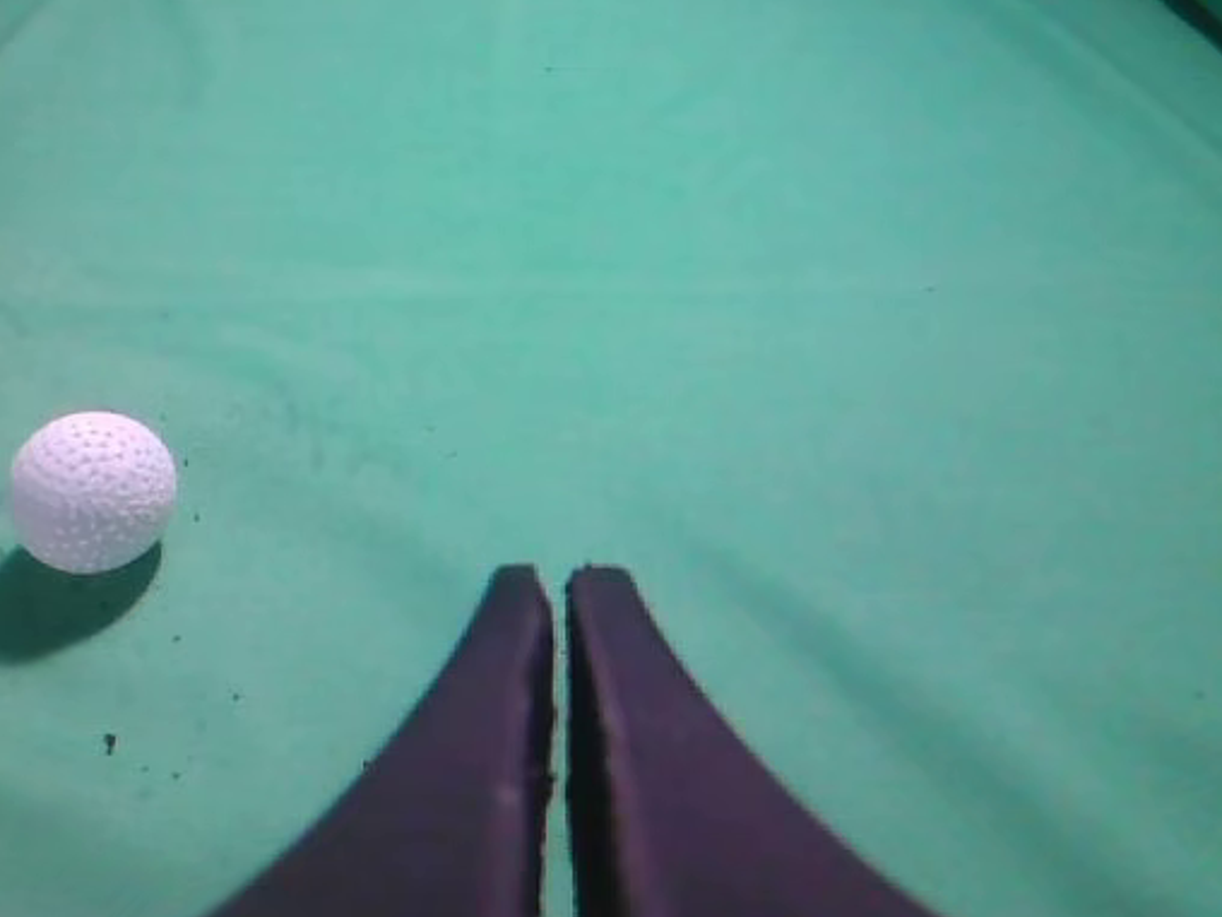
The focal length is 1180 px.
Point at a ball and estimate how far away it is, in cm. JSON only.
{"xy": [97, 482], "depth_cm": 26.5}
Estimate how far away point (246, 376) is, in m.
0.330
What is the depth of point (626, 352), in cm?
32.6
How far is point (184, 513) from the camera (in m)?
0.295
